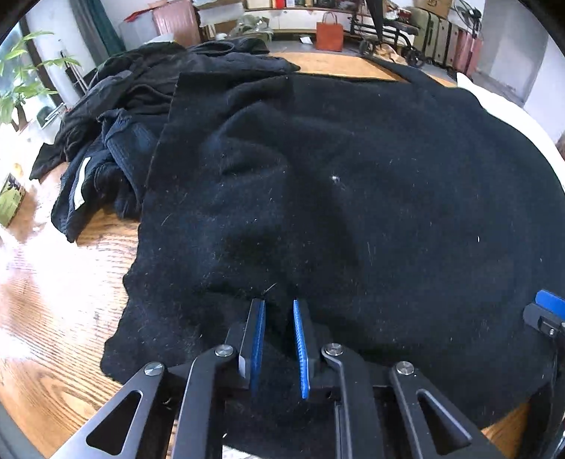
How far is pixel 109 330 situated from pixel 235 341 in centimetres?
12.2

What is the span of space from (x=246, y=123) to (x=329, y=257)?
12.8 centimetres

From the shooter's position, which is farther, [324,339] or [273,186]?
[273,186]

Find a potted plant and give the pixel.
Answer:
[7, 106]

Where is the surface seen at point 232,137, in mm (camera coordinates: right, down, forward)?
(-39, -74, 171)

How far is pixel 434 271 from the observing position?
12.4 cm

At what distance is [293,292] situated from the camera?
11.7 centimetres

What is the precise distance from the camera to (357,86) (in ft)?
0.69

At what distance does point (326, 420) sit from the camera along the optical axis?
9.0 centimetres

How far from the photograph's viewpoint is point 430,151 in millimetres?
175

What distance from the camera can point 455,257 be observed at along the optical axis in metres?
0.13

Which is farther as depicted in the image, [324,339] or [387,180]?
[387,180]

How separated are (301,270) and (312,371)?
6.4 centimetres

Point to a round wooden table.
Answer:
(57, 327)

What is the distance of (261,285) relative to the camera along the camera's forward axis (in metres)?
0.12

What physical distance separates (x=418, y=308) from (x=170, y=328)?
145 millimetres

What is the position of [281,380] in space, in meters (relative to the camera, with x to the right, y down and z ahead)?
(0.000, 0.076, 0.099)

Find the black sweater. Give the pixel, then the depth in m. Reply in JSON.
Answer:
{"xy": [355, 200], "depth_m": 0.148}

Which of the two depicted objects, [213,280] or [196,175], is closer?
[213,280]

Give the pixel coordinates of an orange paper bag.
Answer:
[329,34]

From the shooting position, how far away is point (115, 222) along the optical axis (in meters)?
0.17
